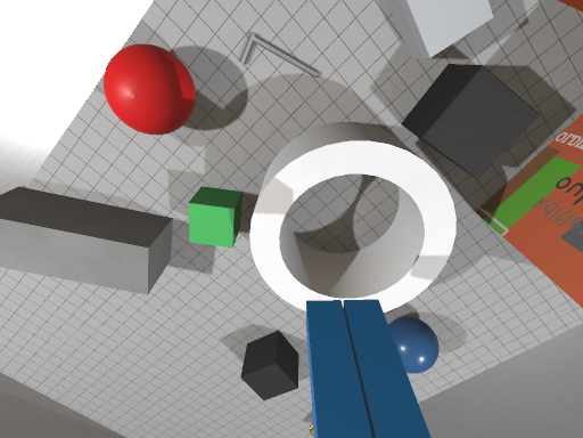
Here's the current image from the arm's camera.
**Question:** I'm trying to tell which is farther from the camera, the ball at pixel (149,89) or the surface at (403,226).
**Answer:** The surface at (403,226) is the more distant one.

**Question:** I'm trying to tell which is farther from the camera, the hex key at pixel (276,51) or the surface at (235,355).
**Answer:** The surface at (235,355) is the more distant one.

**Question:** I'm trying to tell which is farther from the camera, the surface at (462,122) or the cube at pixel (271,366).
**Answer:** The cube at pixel (271,366) is the more distant one.

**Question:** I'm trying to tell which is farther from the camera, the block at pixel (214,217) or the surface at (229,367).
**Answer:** The surface at (229,367) is the more distant one.

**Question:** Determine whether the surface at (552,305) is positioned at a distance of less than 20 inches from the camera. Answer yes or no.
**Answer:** yes

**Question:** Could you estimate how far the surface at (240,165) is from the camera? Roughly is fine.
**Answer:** I'd say 20 centimeters.

